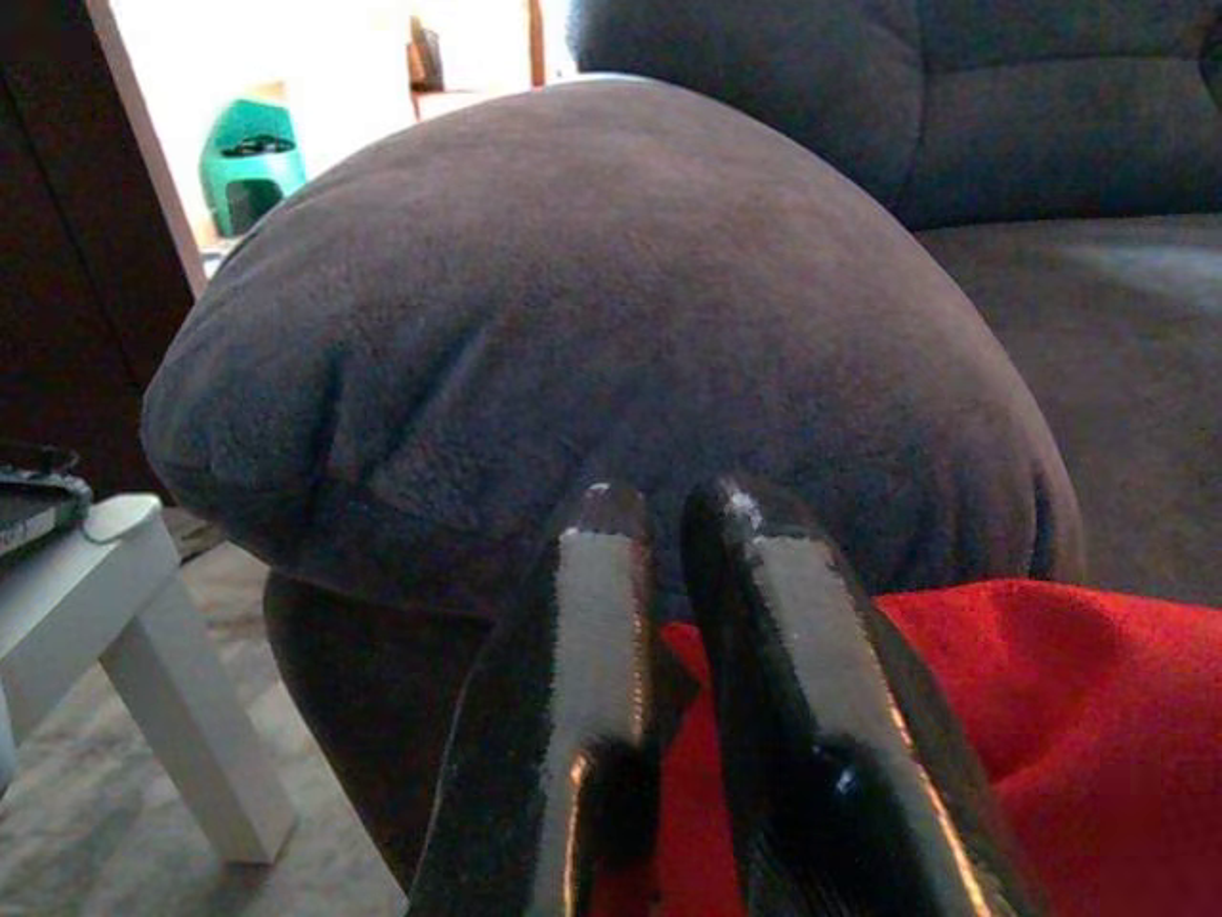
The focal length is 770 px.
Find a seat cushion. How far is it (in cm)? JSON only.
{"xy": [566, 287], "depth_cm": 17.1}
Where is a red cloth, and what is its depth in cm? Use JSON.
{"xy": [1083, 692], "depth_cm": 9.8}
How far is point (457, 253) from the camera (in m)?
0.174
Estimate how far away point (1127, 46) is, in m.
0.622
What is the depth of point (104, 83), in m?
0.839
